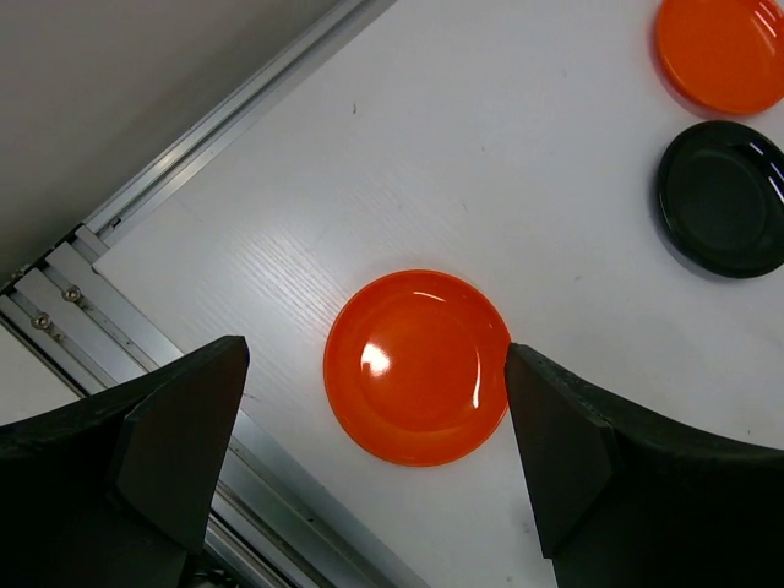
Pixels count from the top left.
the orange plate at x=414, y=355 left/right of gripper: Right.
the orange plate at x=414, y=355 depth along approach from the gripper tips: 126 mm.
